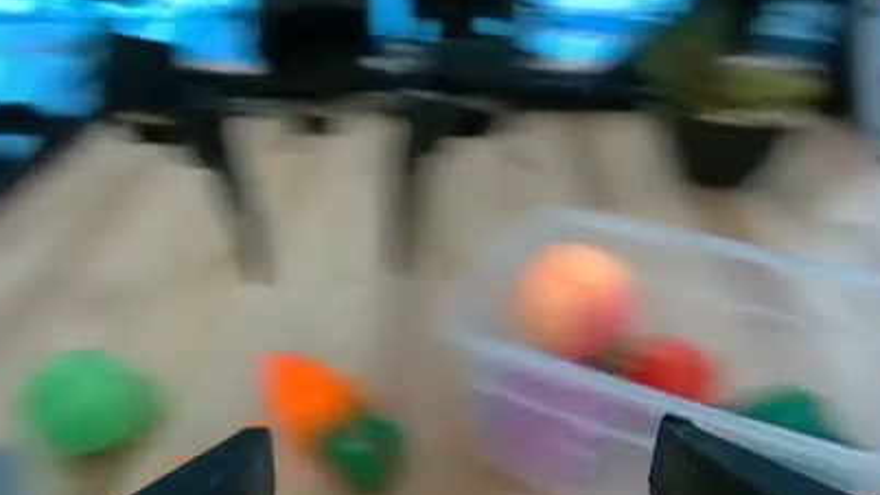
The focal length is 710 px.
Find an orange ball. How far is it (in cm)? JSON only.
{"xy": [572, 301], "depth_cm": 30.6}
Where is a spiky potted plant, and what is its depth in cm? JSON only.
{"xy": [738, 97], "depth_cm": 52.6}
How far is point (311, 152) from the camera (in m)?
0.643
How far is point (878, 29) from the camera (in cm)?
62.6
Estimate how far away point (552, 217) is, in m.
0.344
